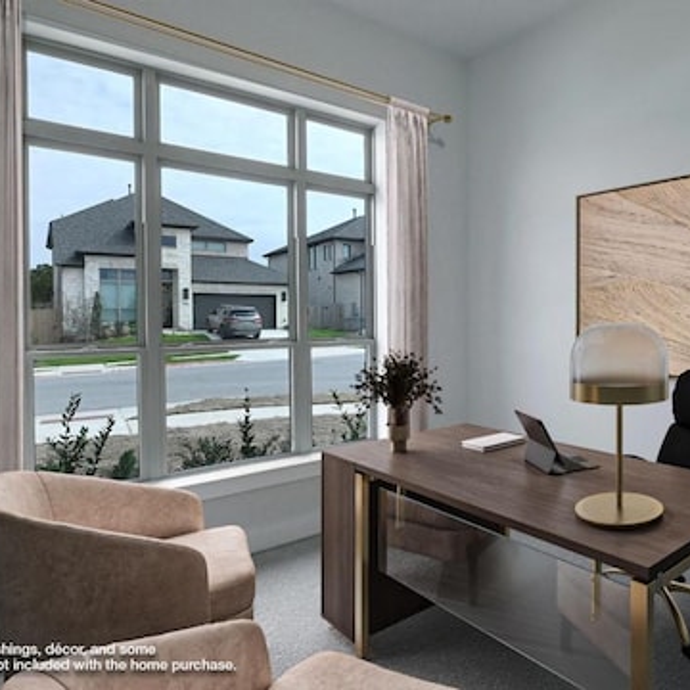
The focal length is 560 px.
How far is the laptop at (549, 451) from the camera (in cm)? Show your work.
Edge pixels: (514, 410), (587, 470)
True size ≈ 34.8 cm
Size in the image = √((587 - 514)² + (470 - 410)²) = 94 px
Depth = focal length × true size / size in the image = 560 × 34.8 / 94 = 207.3 cm
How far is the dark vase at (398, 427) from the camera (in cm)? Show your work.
Edge pixels: (398, 407), (399, 453)
True size ≈ 19.2 cm
Size in the image = √((399 - 398)² + (453 - 407)²) = 46 px
Depth = focal length × true size / size in the image = 560 × 19.2 / 46 = 233.7 cm
